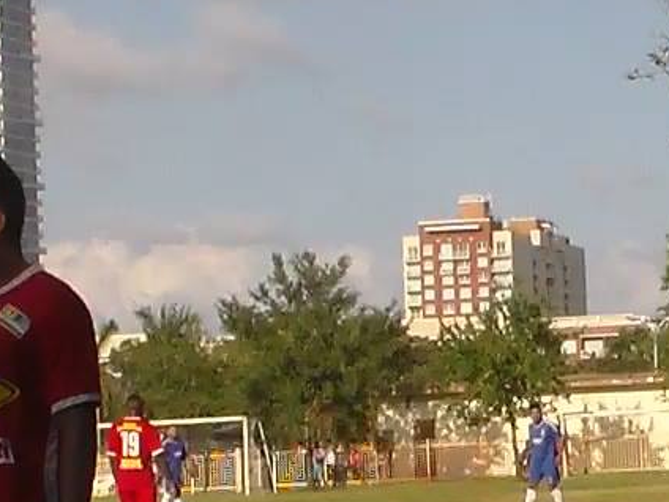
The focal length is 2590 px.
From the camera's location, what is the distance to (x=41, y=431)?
6734mm

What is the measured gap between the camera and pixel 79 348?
676 centimetres

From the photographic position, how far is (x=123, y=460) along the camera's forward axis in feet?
95.1

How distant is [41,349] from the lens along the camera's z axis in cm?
675

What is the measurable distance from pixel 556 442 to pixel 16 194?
35535mm

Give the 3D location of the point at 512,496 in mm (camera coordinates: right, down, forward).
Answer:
(4405, 6094, 64351)

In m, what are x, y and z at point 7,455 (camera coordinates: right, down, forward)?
(-0.83, 0.52, 6.69)

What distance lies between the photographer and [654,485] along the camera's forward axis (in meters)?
69.0

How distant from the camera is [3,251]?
6954mm

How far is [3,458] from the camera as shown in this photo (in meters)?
6.69

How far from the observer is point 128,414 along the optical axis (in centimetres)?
3031

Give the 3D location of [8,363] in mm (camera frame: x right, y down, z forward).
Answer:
(-833, 289, 6733)

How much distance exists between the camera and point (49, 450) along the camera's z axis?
265 inches
